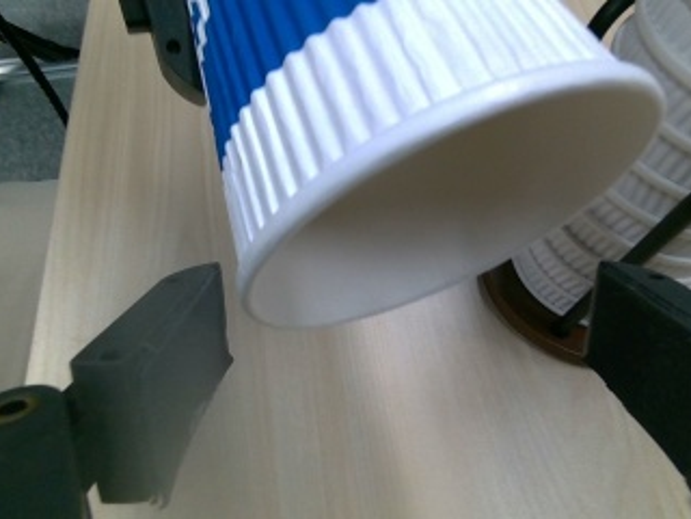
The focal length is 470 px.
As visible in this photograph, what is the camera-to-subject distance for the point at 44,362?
0.711ft

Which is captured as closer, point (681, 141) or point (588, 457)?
point (681, 141)

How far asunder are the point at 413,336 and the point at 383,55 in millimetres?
176

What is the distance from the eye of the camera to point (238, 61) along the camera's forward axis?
7.5 cm

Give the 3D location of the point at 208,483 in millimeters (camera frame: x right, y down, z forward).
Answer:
(-56, 91, 193)

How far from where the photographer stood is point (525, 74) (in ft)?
0.184

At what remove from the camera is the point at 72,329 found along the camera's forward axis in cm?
22.5

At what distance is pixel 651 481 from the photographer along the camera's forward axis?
0.190 meters

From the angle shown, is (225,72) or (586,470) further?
(586,470)

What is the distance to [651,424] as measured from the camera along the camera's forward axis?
0.251 ft

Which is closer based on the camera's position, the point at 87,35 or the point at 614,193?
the point at 614,193

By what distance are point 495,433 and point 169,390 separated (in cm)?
16.9

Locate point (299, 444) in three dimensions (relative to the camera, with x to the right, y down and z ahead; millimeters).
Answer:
(-20, 78, 200)

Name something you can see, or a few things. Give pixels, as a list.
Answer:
- cup [394, 107]

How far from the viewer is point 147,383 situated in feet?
0.207

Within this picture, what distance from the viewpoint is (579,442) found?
198 millimetres

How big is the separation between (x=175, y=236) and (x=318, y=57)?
20.5 centimetres
